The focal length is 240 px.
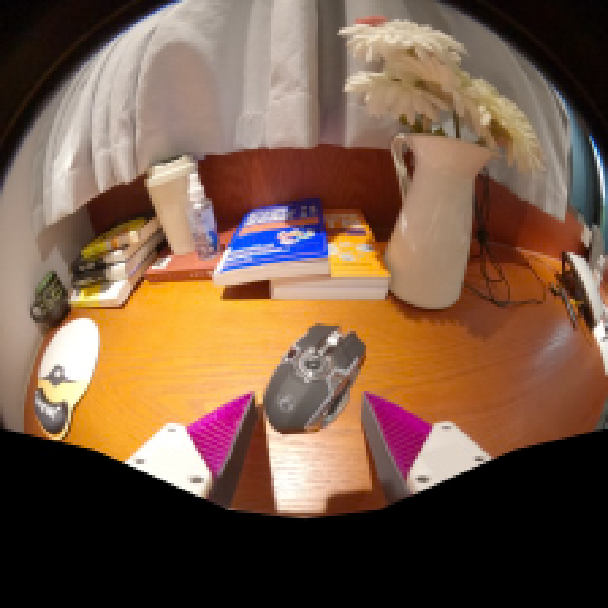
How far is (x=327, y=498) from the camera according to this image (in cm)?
13.8

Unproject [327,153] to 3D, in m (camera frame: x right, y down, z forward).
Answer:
(0.040, -0.265, 0.360)

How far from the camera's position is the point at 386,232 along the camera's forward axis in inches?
17.44

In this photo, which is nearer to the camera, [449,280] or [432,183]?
[432,183]

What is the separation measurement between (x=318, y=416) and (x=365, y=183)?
1.305 ft

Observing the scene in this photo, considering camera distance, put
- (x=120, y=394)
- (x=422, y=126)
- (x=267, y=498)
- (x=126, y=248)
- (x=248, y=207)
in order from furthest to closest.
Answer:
(x=248, y=207), (x=126, y=248), (x=120, y=394), (x=422, y=126), (x=267, y=498)

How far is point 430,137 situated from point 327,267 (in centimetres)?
19.1

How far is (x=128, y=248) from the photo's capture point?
12.27 inches

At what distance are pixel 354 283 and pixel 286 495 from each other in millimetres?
243

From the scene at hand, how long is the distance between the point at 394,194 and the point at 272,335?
1.161ft

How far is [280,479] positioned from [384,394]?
123 millimetres

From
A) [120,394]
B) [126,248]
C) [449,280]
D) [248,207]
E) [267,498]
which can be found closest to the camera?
[267,498]

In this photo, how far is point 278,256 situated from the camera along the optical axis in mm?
283

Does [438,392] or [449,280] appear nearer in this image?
[438,392]

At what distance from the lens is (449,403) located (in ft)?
0.622

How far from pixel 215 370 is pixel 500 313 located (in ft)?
1.334

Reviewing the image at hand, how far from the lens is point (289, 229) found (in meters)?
0.336

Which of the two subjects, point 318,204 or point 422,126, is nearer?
point 422,126

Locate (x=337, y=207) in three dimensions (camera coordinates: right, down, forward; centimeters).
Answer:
(6.5, -18.5, 43.2)

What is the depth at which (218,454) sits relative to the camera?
8.5 centimetres

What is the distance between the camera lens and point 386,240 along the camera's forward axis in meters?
0.421

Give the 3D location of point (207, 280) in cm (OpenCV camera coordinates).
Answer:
(-15.1, -3.5, 34.9)

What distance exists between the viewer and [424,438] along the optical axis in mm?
89
